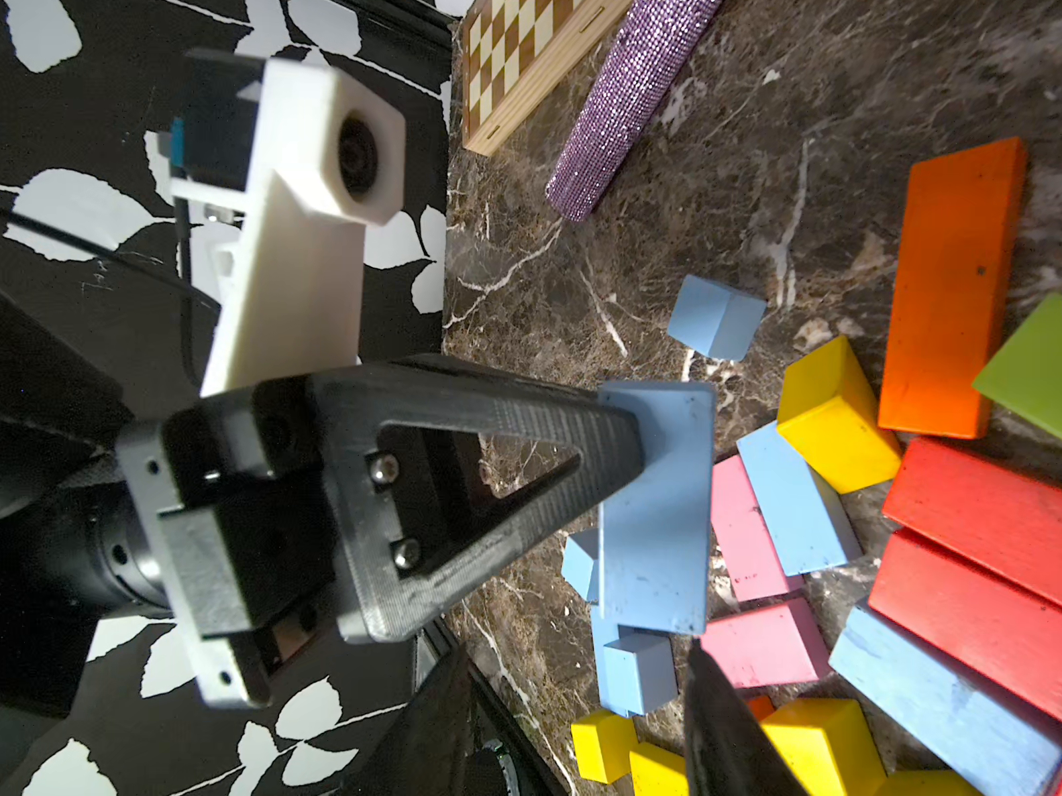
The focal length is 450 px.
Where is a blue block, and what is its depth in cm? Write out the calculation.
Location: (982, 730)
Edge pixels: (924, 743), (970, 670)
Apparent span = √((970 − 924)² + (743 − 670)²) = 86 px
Real span ≈ 3.0 cm
Distance = focal length × real span / apparent span = 450 × 3.0 / 86 = 15.7 cm
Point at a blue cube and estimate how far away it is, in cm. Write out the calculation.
Location: (718, 314)
Edge pixels: (675, 305), (754, 334)
Apparent span = √((754 − 675)² + (334 − 305)²) = 84 px
Real span ≈ 4.1 cm
Distance = focal length × real span / apparent span = 450 × 4.1 / 84 = 22.0 cm
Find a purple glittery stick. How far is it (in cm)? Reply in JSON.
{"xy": [669, 17], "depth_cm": 23.3}
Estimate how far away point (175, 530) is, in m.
0.084
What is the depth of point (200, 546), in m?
0.083
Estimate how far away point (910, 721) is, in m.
0.160
